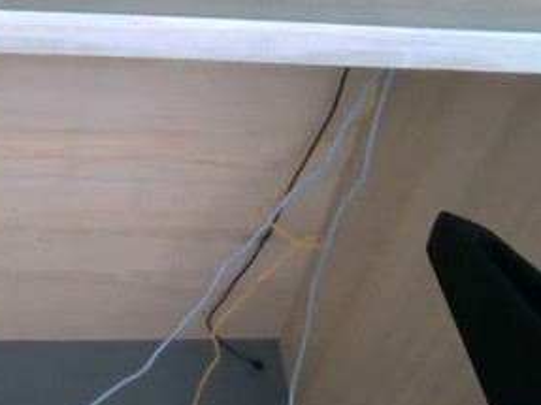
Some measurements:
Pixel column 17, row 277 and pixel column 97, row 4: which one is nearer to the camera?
Pixel column 97, row 4.
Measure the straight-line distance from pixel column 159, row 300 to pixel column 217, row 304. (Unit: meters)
0.116 metres.
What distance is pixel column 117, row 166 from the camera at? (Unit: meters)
0.957 metres.
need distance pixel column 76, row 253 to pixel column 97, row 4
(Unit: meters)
0.893 metres.
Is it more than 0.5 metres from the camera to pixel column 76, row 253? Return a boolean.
True
